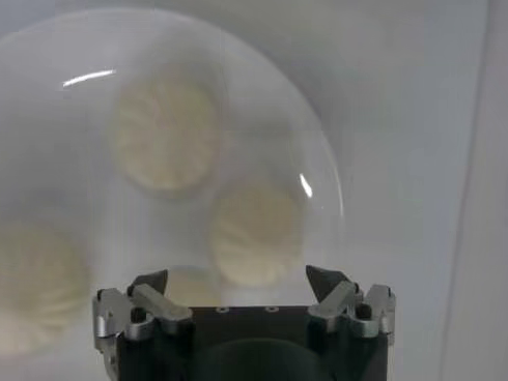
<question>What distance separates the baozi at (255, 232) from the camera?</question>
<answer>Roughly 0.283 m</answer>
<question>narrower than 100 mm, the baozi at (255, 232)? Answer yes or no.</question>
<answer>Yes</answer>
